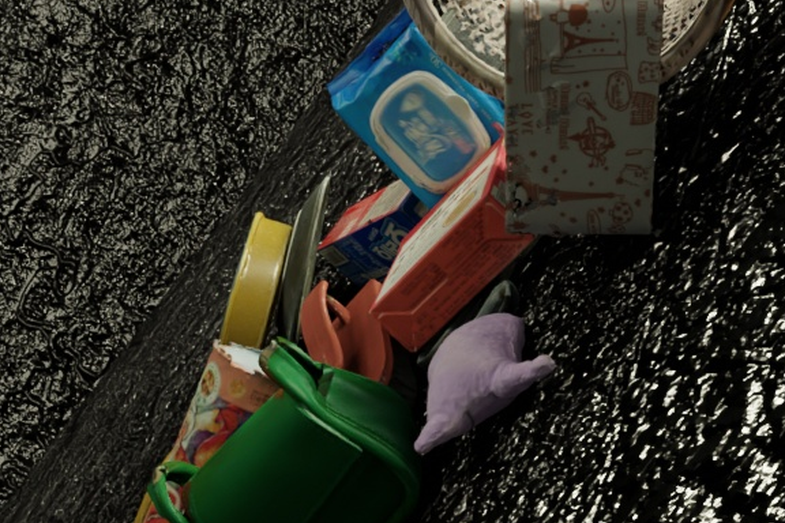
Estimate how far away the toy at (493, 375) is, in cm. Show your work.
Edge pixels: (416, 451), (546, 355)
Physical size ≈ 8.7 cm
Apparent size = √((546 − 416)² + (451 − 355)²) = 162 px
Focal length ≈ 1250 px
Depth = focal length × physical size ÷ apparent size = 1250 × 8.7 ÷ 162 = 67.1 cm
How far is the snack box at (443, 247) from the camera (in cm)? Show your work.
Edge pixels: (506, 171), (373, 309)
Physical size ≈ 12.7 cm
Apparent size = √((506 − 373)² + (309 − 171)²) = 192 px
Depth = focal length × physical size ÷ apparent size = 1250 × 12.7 ÷ 192 = 82.7 cm
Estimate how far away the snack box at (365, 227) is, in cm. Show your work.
Edge pixels: (409, 189), (338, 272)
Physical size ≈ 9.2 cm
Apparent size = √((409 − 338)² + (272 − 189)²) = 109 px
Depth = focal length × physical size ÷ apparent size = 1250 × 9.2 ÷ 109 = 105.5 cm
